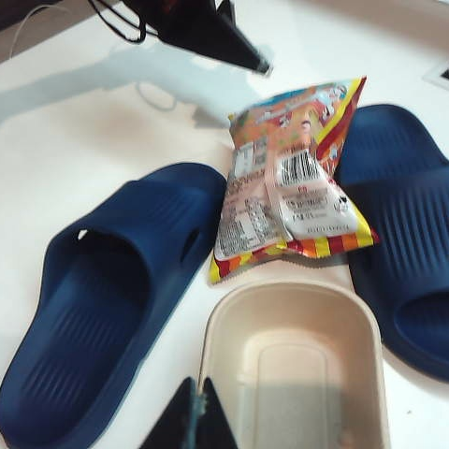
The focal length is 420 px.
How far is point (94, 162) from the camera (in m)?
0.493
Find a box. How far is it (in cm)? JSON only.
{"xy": [296, 375], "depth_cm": 31.3}
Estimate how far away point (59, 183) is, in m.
0.481
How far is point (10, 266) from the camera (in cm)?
41.7
